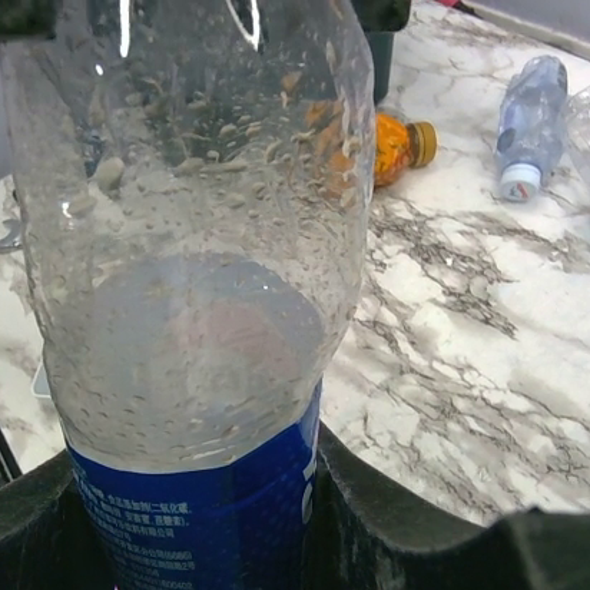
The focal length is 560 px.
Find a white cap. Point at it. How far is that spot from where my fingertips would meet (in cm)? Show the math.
Where the fingertips would meet: at (217, 421), depth: about 14.9 cm
White cap: at (519, 182), depth: about 48.6 cm
Forward = object depth - fingertip depth = 48.6 - 14.9 = 33.7 cm
Right of the fingertips: about 25.0 cm
Down from the fingertips: about -16.4 cm
Total distance = sqrt(forward^2 + right^2 + down^2) = sqrt(33.7^2 + 25.0^2 + (-16.4)^2) = 45.1 cm
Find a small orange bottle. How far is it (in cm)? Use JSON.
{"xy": [404, 143], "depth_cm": 52.2}
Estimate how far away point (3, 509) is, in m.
0.085
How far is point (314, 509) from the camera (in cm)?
10.8
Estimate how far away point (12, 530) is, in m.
0.074
